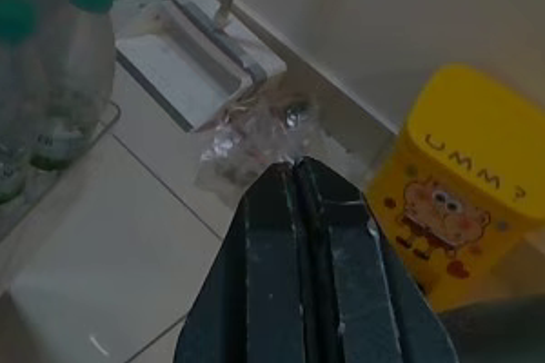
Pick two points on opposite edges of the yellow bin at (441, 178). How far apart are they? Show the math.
True size ~ 17.3 cm
Opposite edges: (395, 148), (524, 233)
Size in the image = sqrt((524 - 395)**2 + (233 - 148)**2) = 154 px
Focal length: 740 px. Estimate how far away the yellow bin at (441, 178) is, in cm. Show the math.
Distance from the camera = focal length * true size / size in the image = 740 * 17.3 / 154 = 83.1 cm
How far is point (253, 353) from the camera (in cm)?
6.9
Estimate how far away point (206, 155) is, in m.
0.951
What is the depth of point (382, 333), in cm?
7.1
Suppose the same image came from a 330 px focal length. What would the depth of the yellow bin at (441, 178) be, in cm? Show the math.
Distance from the camera = focal length * true size / size in the image = 330 * 17.3 / 154 = 37.1 cm
